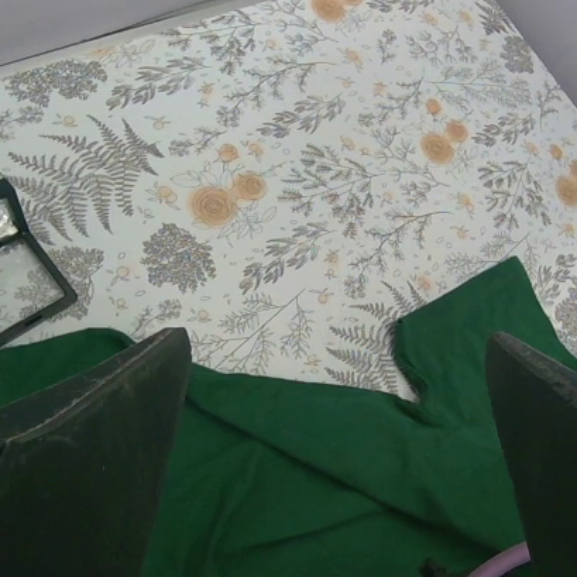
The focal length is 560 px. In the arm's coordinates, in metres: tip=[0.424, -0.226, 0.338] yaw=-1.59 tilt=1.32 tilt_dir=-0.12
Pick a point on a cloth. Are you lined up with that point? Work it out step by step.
Cloth: at (312, 495)
Going straight down, the gripper lands at: (185, 455)
Gap right in the picture: about 0.100 m
Gap up in the picture: about -0.025 m
Picture right, in the arm's axes = (cos(yaw), sin(yaw)) = (cos(-1.59), sin(-1.59)) = (-0.019, -1.000)
Picture up, in the arm's axes = (-sin(yaw), cos(yaw)) = (1.000, -0.019)
Move = gap right * picture right + gap up * picture up = 0.100 * (-0.019, -1.000) + (-0.025) * (1.000, -0.019) = (-0.027, -0.100) m
Goal = tip + move = (0.424, -0.226) + (-0.027, -0.100) = (0.397, -0.326) m
Length of the move = sqrt((-0.027)^2 + (-0.100)^2) = 0.104 m
Lined up (within 0.02 m)? 0.104 >= 0.02, so no
